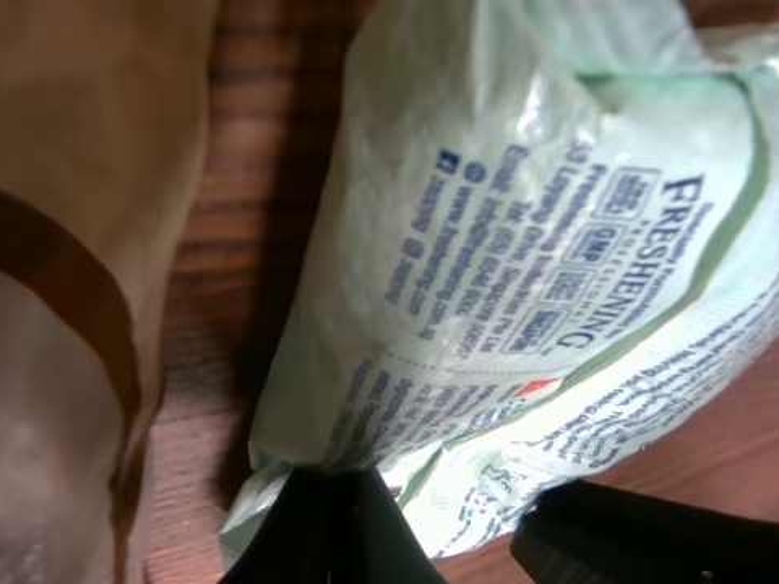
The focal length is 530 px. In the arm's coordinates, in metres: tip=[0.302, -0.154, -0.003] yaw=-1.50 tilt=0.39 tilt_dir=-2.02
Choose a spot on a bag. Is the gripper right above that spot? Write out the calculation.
Bag: pixel (10, 130)
Going straight down, the gripper lands at: (313, 439)
Offset right in the picture ≈ -0.029 m
Offset up in the picture ≈ 0.069 m
Picture right, in the arm's axes = (cos(yaw), sin(yaw)) = (cos(-1.50), sin(-1.50)) = (0.071, -0.997)
Picture up, in the arm's axes = (-sin(yaw), cos(yaw)) = (0.997, 0.071)
Move = offset right × picture right + offset up × picture up = -0.029 × (0.071, -0.997) + 0.069 × (0.997, 0.071) = (0.067, 0.034) m
New position = tip + move = (0.302, -0.154) + (0.067, 0.034) = (0.369, -0.120) m
Distance to move = √(0.067² + 0.034²) = 0.075 m
Lined up (within 0.02 m)? 0.075 ≥ 0.02, so no
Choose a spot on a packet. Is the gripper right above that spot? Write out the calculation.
Packet: pixel (580, 237)
Going straight down, the gripper lands at: (313, 439)
Offset right in the picture ≈ 0.021 m
Offset up in the picture ≈ 0.057 m
Picture right, in the arm's axes = (cos(yaw), sin(yaw)) = (cos(-1.50), sin(-1.50)) = (0.071, -0.997)
Picture up, in the arm's axes = (-sin(yaw), cos(yaw)) = (0.997, 0.071)
Move = offset right × picture right + offset up × picture up = 0.021 × (0.071, -0.997) + 0.057 × (0.997, 0.071) = (0.058, -0.017) m
New position = tip + move = (0.302, -0.154) + (0.058, -0.017) = (0.360, -0.171) m
Distance to move = √(0.058² + (-0.017)²) = 0.060 m
Lined up (within 0.02 m)? 0.060 ≥ 0.02, so no
